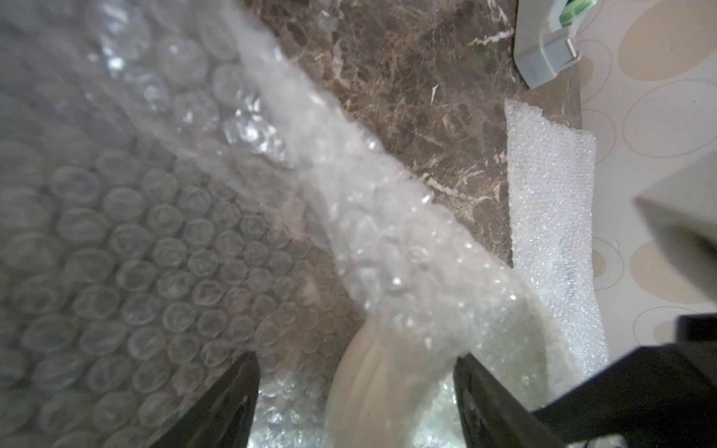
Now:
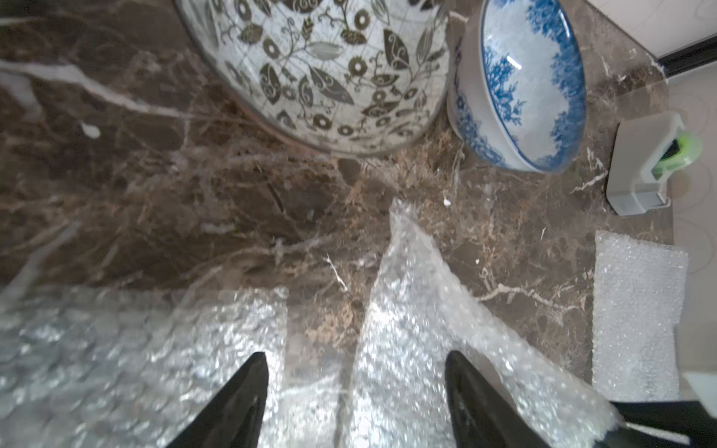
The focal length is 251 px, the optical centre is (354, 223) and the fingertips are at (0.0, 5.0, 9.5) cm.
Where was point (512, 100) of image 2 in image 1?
out of view
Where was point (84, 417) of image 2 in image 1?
out of view
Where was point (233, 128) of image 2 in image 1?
out of view
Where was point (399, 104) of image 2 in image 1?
out of view
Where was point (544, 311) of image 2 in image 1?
[447, 203]
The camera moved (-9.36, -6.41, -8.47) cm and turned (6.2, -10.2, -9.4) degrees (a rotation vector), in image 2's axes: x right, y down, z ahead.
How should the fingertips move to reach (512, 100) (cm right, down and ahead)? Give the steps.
Match in image 1: out of view, so can't triangulate
Estimated depth: about 20.9 cm
Right of the camera: about 13.2 cm
Down from the camera: about -9.7 cm
Offset = (right, down, depth) - fingertips = (13.2, -9.7, 20.9) - (0.0, 5.0, 9.5) = (13.2, -14.7, 11.4) cm
Between the fingers? no
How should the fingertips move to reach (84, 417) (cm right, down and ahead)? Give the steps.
Match in image 1: out of view, so can't triangulate
Estimated depth: about 10.2 cm
Right of the camera: about -11.0 cm
Down from the camera: about 7.4 cm
Offset = (right, down, depth) - fingertips = (-11.0, 7.4, 10.2) - (0.0, 5.0, 9.5) = (-11.0, 2.4, 0.7) cm
Between the fingers? no
